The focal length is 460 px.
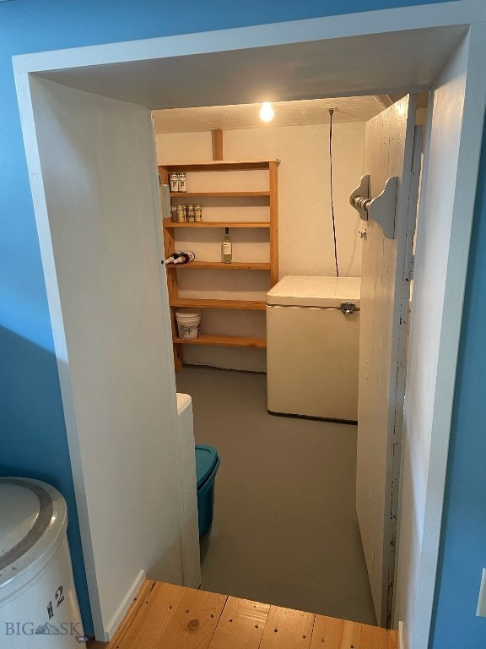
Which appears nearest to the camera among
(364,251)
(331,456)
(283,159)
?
(364,251)

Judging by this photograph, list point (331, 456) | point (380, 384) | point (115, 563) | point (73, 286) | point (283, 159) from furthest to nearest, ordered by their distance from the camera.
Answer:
point (283, 159) → point (331, 456) → point (380, 384) → point (115, 563) → point (73, 286)

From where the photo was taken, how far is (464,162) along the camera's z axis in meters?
0.79

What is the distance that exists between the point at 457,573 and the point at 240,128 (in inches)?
139

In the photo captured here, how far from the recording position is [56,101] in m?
1.03

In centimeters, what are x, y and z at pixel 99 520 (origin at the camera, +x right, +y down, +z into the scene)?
(-39, 53, 125)

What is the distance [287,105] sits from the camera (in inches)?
111

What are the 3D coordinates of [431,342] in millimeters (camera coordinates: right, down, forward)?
(399, 38, 979)

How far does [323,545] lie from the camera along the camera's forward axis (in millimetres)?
2307

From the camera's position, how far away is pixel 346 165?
361cm

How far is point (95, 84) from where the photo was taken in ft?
3.55

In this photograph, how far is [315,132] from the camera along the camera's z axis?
3.62m

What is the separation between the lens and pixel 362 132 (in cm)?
350

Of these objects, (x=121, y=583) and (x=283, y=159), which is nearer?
(x=121, y=583)

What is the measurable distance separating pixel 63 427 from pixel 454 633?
3.37 feet

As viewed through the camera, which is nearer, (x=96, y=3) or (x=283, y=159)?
(x=96, y=3)

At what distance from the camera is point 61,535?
1.04 metres

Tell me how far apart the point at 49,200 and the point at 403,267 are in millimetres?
971

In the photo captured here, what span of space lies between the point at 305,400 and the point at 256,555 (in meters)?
1.35

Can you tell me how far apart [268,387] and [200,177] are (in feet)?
6.12

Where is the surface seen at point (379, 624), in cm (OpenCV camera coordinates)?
(53, 117, 181)

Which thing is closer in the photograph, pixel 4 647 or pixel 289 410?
pixel 4 647

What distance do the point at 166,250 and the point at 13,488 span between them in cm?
312
